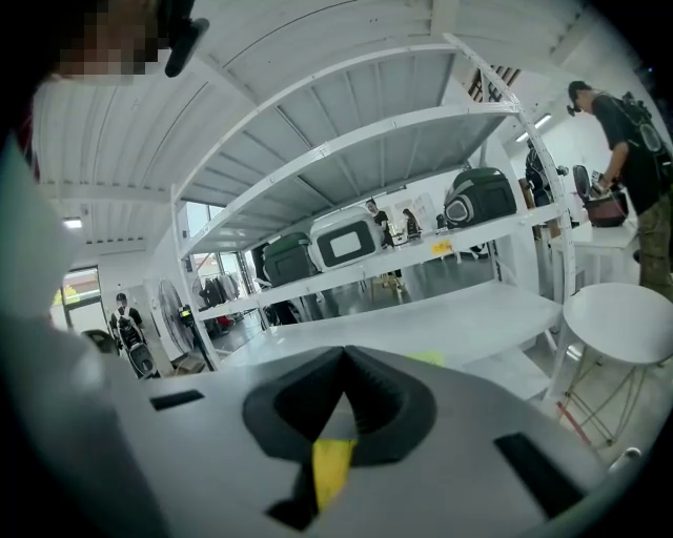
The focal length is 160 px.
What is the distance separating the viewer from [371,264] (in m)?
0.473

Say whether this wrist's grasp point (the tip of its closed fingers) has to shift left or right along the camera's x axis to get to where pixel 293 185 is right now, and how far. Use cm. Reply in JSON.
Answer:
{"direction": "left", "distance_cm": 19.9}

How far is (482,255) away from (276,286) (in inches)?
143.06

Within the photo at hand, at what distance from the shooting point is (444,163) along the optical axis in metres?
0.776

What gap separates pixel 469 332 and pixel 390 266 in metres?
0.498

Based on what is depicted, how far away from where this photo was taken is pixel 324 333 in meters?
1.016

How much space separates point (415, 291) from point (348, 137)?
253.0cm

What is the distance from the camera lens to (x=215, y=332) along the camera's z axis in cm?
298.3

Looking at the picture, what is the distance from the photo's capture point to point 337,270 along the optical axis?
1.666 feet

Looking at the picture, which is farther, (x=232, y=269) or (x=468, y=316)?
(x=232, y=269)

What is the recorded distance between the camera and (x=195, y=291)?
3.098m

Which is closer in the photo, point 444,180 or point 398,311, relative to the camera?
point 398,311

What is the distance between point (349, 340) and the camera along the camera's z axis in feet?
2.712

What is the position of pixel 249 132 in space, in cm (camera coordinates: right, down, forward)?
(-48.7, -71.5, 62.7)

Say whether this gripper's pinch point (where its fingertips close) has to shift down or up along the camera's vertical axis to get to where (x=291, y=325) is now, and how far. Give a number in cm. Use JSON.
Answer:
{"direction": "down", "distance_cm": 48.1}

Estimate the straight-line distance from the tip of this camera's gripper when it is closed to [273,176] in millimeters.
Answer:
612

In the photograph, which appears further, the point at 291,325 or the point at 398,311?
the point at 291,325

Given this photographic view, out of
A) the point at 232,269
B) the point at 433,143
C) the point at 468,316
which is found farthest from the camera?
the point at 232,269

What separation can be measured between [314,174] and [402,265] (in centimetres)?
51.2

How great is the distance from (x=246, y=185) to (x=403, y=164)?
1150 millimetres

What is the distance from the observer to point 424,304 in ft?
3.236

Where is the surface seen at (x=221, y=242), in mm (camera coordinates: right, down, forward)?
(-808, -164, 919)

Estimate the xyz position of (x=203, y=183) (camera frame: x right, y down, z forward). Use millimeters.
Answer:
(-943, -572, 811)

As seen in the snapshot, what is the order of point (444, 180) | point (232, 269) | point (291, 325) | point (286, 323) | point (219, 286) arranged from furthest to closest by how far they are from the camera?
point (232, 269) → point (219, 286) → point (444, 180) → point (286, 323) → point (291, 325)

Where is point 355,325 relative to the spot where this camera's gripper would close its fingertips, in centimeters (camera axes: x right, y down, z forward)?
(10.8, 33.9, 90.9)

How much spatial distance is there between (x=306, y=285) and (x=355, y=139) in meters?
0.517

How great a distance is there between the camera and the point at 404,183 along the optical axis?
3.104ft
